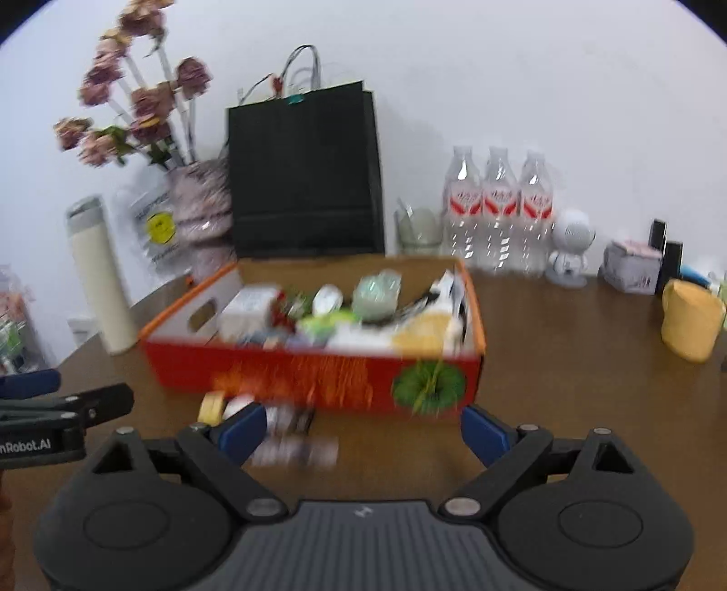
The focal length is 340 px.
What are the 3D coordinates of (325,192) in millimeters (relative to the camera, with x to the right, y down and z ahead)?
(-62, -208, 492)

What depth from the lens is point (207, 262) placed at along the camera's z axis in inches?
23.42

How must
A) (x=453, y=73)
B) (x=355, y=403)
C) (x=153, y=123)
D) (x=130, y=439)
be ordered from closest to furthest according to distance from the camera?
1. (x=130, y=439)
2. (x=355, y=403)
3. (x=153, y=123)
4. (x=453, y=73)

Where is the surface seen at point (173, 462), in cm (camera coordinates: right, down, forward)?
(-5.0, 3.5, 7.3)

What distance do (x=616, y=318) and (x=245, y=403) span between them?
0.512 metres

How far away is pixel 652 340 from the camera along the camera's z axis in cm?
34.8

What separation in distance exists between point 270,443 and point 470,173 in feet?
1.643

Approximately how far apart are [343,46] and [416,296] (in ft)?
1.545

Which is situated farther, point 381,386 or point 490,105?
point 490,105

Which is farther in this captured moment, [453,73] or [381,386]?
[453,73]

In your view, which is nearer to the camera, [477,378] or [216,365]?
[477,378]

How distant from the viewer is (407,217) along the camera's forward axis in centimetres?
57.8

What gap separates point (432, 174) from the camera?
0.549 meters

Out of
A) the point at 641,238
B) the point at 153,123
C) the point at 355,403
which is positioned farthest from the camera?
the point at 641,238

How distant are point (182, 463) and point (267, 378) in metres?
0.208

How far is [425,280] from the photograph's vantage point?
446 millimetres

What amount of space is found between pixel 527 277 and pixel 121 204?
2.855ft

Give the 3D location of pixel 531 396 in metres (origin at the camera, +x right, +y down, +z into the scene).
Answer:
(0.160, 0.065, 0.293)

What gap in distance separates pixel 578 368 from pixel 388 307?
23.6cm

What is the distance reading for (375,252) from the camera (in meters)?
0.520

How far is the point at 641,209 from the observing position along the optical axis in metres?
0.473

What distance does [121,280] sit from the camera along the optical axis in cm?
39.7

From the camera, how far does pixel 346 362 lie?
255 millimetres
